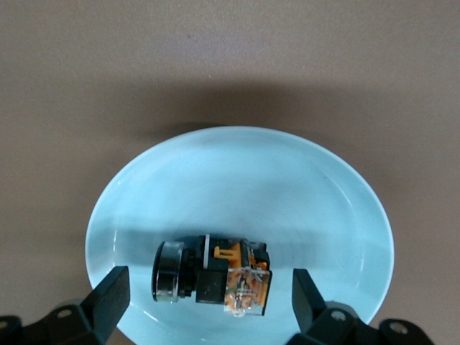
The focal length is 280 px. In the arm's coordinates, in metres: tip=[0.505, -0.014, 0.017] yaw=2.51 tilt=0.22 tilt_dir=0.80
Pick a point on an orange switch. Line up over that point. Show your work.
Orange switch: pixel (212, 278)
Where the gripper would land: (213, 274)
Error right in the image ≈ 0.001 m
Error up in the image ≈ 0.004 m
Image right, in the arm's axes = (cos(yaw), sin(yaw)) = (cos(2.51), sin(2.51)) = (-0.807, 0.590)
Image up, in the arm's axes = (-sin(yaw), cos(yaw)) = (-0.590, -0.807)
Move = error right × image right + error up × image up = 0.001 × (-0.807, 0.590) + 0.004 × (-0.590, -0.807) = (-0.003, -0.003) m
Target = tip + move = (0.505, -0.014) + (-0.003, -0.003) = (0.502, -0.017) m
Distance to move = √((-0.003)² + (-0.003)²) = 0.004 m
Lined up already (within 0.02 m)? 0.004 < 0.02, so yes
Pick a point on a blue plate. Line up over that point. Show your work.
Blue plate: pixel (301, 186)
Where the gripper would land: (213, 274)
Error right in the image ≈ 0.051 m
Error up in the image ≈ 0.050 m
Image right, in the arm's axes = (cos(yaw), sin(yaw)) = (cos(2.51), sin(2.51)) = (-0.807, 0.590)
Image up, in the arm's axes = (-sin(yaw), cos(yaw)) = (-0.590, -0.807)
Move = error right × image right + error up × image up = 0.051 × (-0.807, 0.590) + 0.050 × (-0.590, -0.807) = (-0.071, -0.010) m
Target = tip + move = (0.505, -0.014) + (-0.071, -0.010) = (0.434, -0.024) m
Distance to move = √((-0.071)² + (-0.010)²) = 0.072 m
Lined up already (within 0.02 m)? 0.072 ≥ 0.02, so no
